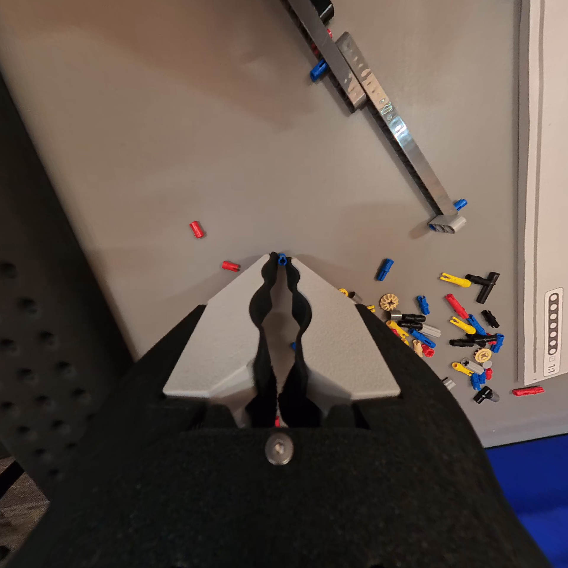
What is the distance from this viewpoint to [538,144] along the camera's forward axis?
142mm

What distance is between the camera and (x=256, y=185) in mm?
144

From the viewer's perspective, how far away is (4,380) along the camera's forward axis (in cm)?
14.9

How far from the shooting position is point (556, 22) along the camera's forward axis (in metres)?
0.124

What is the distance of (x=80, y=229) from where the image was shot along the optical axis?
0.475 ft

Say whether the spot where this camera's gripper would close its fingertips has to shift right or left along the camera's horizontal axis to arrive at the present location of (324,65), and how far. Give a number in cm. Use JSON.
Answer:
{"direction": "right", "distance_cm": 2.1}

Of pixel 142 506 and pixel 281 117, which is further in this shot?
pixel 281 117

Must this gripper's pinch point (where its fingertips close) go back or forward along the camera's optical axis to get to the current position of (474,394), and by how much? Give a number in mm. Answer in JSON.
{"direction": "forward", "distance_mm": 54}

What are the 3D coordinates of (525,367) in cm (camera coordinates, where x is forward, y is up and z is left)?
(19.4, -6.8, -19.7)

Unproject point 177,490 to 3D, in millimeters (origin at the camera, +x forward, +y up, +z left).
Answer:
(44, -38, 19)

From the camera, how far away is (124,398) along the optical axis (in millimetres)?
63

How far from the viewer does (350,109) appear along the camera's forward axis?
5.28 inches

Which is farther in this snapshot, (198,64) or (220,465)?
(198,64)

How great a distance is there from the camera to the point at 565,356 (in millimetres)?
194

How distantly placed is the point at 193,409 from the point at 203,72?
0.158 meters

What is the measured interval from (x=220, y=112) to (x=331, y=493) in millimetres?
165

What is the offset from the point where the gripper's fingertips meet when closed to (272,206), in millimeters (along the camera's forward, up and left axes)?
(-4, 33, 6)

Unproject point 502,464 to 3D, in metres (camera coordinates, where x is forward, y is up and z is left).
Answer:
(0.211, -0.160, -0.193)

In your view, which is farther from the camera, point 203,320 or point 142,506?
point 203,320

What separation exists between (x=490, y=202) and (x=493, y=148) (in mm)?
32

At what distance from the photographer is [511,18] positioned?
0.126 m

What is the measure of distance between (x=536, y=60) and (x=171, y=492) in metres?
0.239

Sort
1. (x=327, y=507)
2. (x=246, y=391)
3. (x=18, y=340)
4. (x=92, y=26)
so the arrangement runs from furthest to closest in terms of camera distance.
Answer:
(x=18, y=340), (x=92, y=26), (x=246, y=391), (x=327, y=507)

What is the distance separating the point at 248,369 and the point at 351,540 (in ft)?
0.136

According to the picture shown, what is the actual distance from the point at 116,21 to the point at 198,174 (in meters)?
0.075

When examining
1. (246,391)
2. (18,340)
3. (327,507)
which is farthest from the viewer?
(18,340)

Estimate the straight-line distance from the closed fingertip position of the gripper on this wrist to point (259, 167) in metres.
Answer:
0.056
